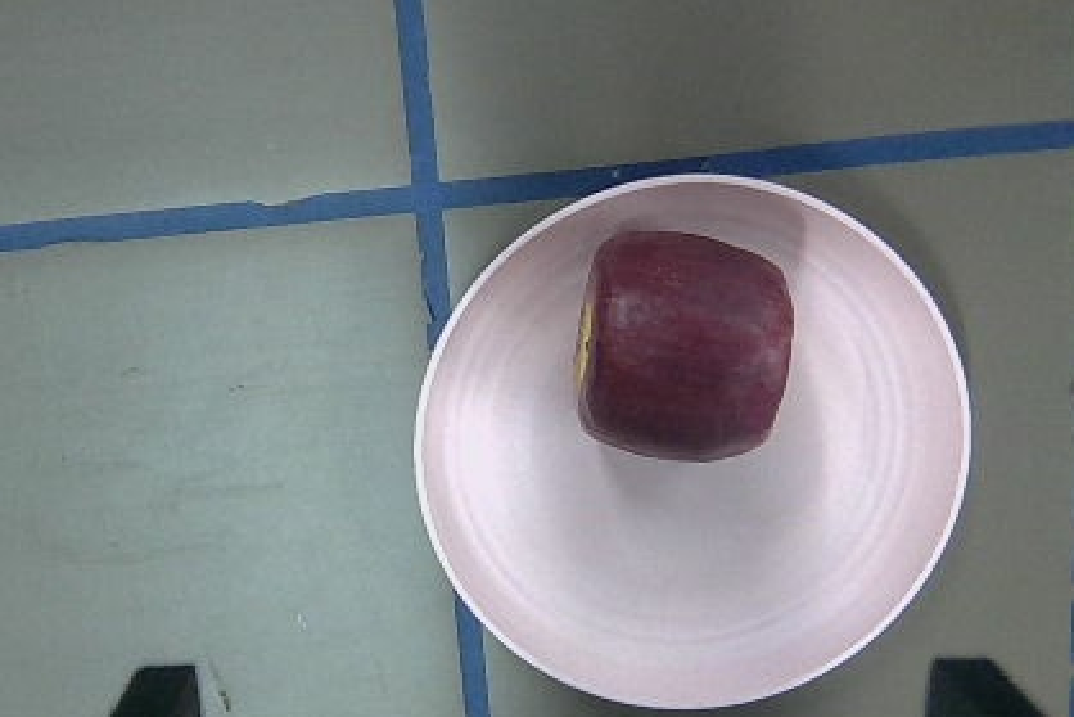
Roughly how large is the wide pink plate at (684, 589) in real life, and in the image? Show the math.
True size: about 19.8 cm
Edges: (414, 442), (972, 442)
Size in pixels = 972 - 414 = 558 px
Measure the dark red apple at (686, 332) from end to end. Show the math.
True size: about 7.3 cm
Edges: (667, 459), (701, 236)
Size in pixels = sqrt((701 - 667)^2 + (459 - 236)^2) = 226 px
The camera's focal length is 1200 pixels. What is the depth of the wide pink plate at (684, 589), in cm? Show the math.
Depth = focal length * true size / size in pixels = 1200 * 19.8 / 558 = 42.6 cm
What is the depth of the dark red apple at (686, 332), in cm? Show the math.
Depth = focal length * true size / size in pixels = 1200 * 7.3 / 226 = 38.8 cm
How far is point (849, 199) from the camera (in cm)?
43.2
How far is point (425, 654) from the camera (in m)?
0.480
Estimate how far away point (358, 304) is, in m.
0.448
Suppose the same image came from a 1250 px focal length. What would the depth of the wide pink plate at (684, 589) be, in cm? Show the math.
Depth = focal length * true size / size in pixels = 1250 * 19.8 / 558 = 44.4 cm
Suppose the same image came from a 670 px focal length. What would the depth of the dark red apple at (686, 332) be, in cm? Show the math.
Depth = focal length * true size / size in pixels = 670 * 7.3 / 226 = 21.6 cm
